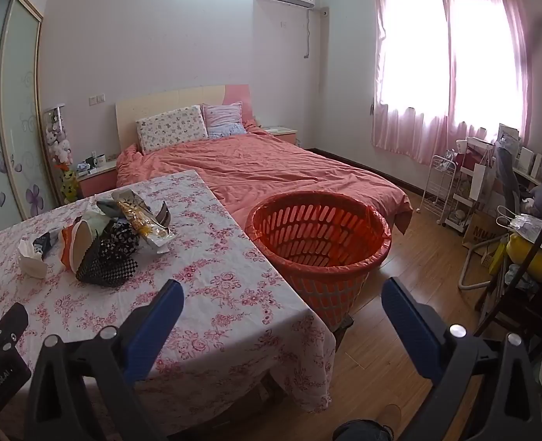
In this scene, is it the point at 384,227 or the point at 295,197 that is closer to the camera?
the point at 384,227

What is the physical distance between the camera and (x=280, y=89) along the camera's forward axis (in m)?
2.76

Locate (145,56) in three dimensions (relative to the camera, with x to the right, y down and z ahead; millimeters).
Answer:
(-1298, -1633, 1751)

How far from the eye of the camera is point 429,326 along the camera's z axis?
66 mm

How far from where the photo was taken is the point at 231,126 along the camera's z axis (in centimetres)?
233.2

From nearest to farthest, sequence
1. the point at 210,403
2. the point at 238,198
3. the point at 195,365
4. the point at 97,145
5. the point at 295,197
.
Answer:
the point at 195,365
the point at 210,403
the point at 295,197
the point at 238,198
the point at 97,145

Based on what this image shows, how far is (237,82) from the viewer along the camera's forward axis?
2.43 meters

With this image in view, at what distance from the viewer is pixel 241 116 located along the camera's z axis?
8.092 feet

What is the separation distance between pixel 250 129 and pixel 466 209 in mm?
2303

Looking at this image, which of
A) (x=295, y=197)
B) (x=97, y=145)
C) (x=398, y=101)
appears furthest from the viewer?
(x=398, y=101)

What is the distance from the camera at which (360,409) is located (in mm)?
653

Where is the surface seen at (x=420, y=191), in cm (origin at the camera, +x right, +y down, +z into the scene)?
(163.8, -31.4, 225.7)

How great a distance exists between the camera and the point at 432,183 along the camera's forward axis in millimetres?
2060

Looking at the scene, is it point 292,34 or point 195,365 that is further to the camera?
point 292,34

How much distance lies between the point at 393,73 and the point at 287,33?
1.46 metres

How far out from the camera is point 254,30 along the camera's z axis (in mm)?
2193

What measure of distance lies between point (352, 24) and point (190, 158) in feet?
8.68

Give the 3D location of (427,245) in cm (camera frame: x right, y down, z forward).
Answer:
(117.8, 19.4, 152.4)

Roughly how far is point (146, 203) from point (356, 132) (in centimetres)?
285.5

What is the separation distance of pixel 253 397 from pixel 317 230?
1.855 feet

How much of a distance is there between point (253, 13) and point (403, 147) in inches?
93.85

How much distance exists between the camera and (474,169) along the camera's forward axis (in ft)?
4.28

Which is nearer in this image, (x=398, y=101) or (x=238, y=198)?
(x=238, y=198)
